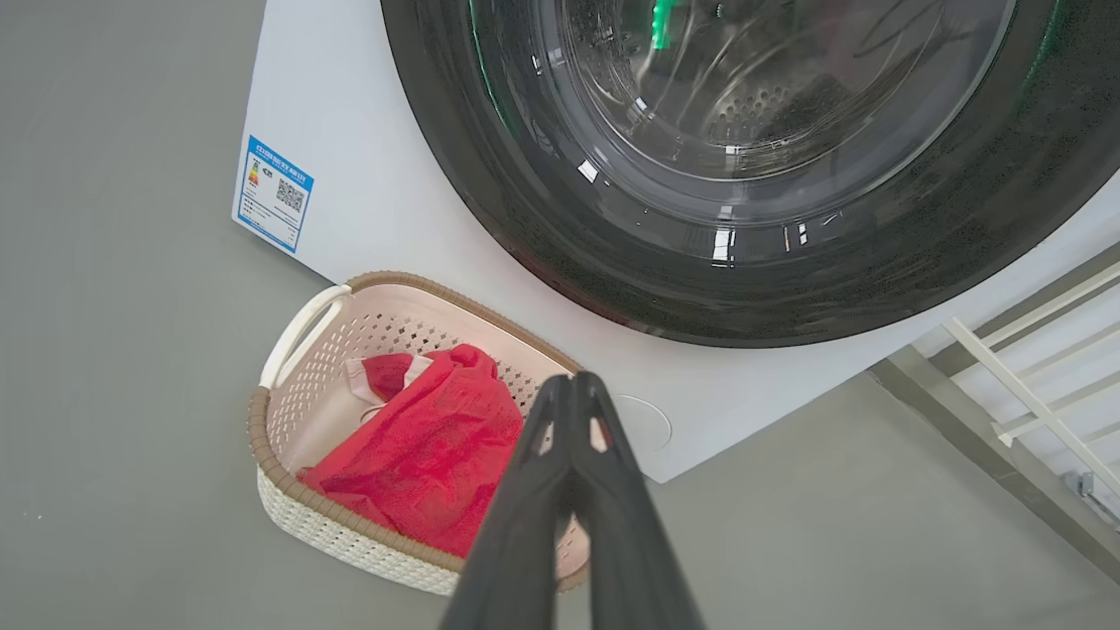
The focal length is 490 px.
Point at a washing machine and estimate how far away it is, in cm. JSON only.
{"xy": [732, 154], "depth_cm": 36.1}
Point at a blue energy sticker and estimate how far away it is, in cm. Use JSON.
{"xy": [270, 200], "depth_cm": 45.3}
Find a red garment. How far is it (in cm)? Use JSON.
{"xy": [413, 470], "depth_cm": 36.1}
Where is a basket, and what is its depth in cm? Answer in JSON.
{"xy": [391, 313], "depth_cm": 44.0}
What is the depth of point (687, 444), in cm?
55.1
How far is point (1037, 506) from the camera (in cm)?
125.7
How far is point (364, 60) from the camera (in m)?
0.35
